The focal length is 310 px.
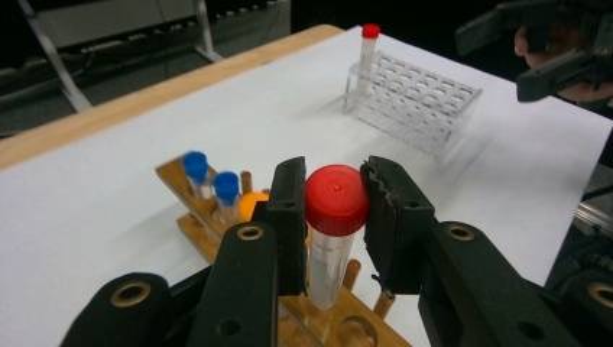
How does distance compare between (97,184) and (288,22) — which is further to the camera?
(288,22)

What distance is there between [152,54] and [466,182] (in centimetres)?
202.5

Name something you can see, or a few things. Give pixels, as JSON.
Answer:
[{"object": "clear plastic rack", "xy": [415, 99]}, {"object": "clear test tube", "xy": [328, 256]}]

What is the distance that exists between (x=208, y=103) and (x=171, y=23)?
6.514 ft

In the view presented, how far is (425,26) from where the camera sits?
1058 mm

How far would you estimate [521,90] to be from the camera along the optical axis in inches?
8.56

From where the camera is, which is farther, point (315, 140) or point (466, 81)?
point (466, 81)

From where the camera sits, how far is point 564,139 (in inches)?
17.40

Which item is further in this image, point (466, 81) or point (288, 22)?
point (288, 22)

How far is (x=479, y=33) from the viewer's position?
292mm

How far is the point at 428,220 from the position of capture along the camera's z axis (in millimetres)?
71

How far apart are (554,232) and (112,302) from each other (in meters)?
0.41

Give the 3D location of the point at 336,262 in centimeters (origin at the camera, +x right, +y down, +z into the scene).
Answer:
(1.0, 3.1, 10.9)

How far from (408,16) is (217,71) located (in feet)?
2.68

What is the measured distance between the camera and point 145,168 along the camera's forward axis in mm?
373

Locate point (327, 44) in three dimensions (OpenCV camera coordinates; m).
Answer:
(0.043, -0.268, 0.645)

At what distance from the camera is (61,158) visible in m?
0.38

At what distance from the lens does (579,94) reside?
11.03 inches
